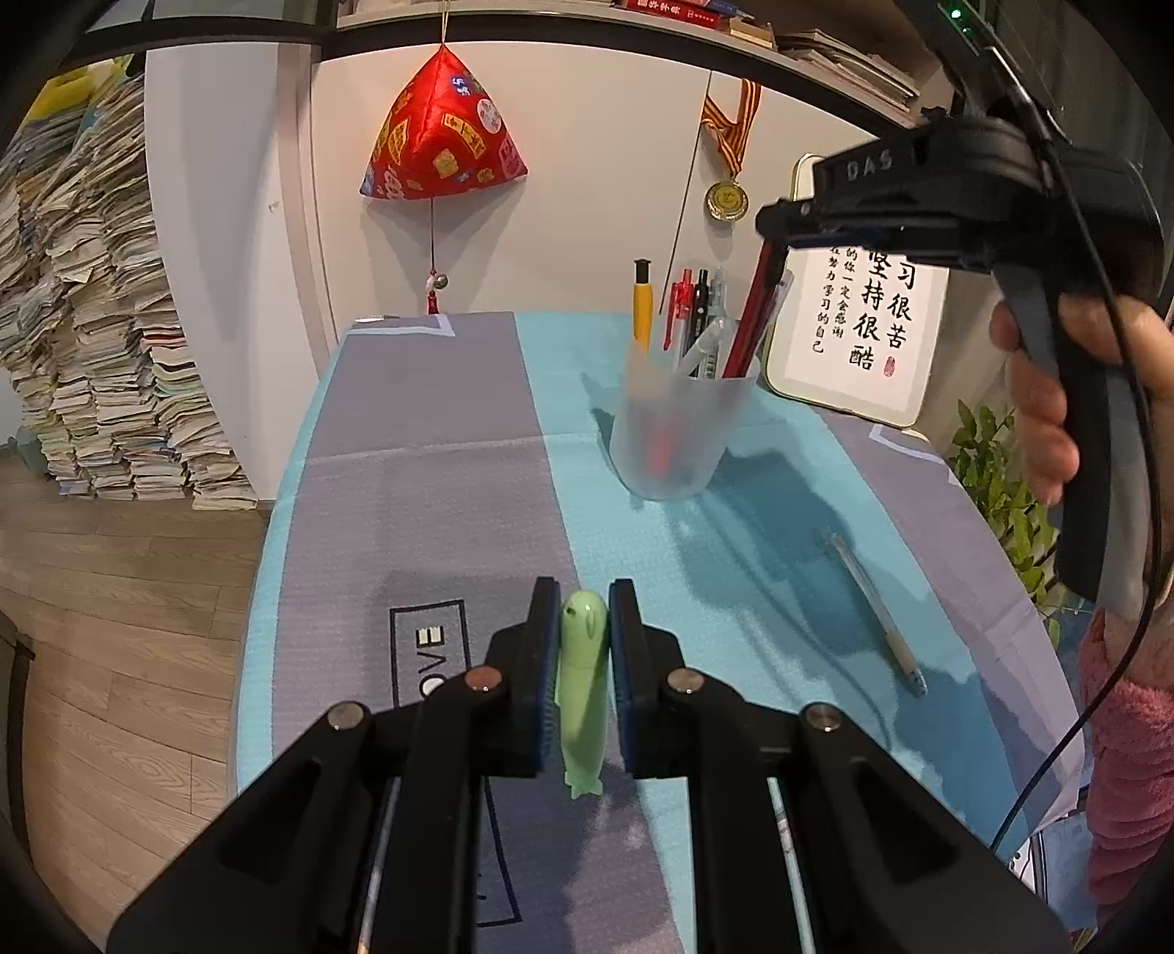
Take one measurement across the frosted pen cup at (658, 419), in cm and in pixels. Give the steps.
Real size ≈ 6.8 cm
Endpoints: (617, 410), (731, 435)
Apparent size = √((731 - 617)² + (435 - 410)²) = 117 px
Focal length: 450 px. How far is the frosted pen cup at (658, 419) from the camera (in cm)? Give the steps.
Depth = focal length · real size / apparent size = 450 · 6.8 / 117 = 26.2 cm
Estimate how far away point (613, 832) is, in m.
0.149
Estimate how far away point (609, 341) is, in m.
0.413
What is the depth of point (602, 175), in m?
0.508
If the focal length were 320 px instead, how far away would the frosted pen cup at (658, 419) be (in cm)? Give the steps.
Depth = focal length · real size / apparent size = 320 · 6.8 / 117 = 18.6 cm
